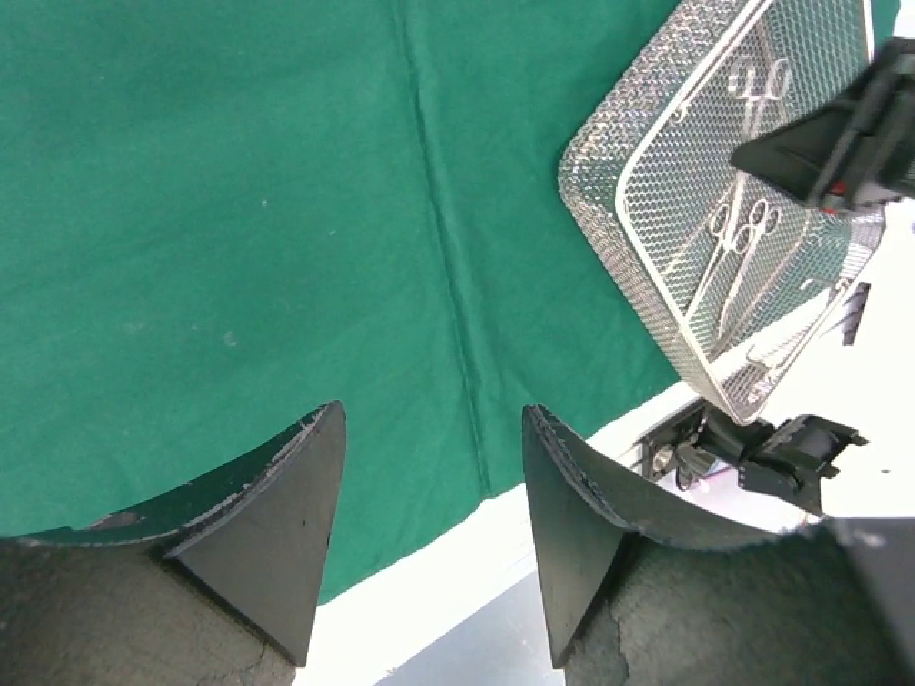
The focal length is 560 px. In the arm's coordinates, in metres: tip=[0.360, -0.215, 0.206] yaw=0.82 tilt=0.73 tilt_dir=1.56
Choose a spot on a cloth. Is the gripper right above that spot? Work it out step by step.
Cloth: at (280, 207)
Going straight down, the gripper lands at: (253, 258)
Error right in the image ≈ 0.017 m
Error up in the image ≈ 0.026 m
Image right, in the arm's axes = (cos(yaw), sin(yaw)) = (cos(0.82), sin(0.82)) = (0.682, 0.731)
Image up, in the arm's axes = (-sin(yaw), cos(yaw)) = (-0.731, 0.682)
Move = error right · image right + error up · image up = 0.017 · (0.682, 0.731) + 0.026 · (-0.731, 0.682) = (-0.007, 0.030) m
New position = tip + move = (0.360, -0.215) + (-0.007, 0.030) = (0.353, -0.185) m
Distance to move = √((-0.007)² + 0.030²) = 0.031 m
Lined up (within 0.02 m)? 0.031 ≥ 0.02, so no
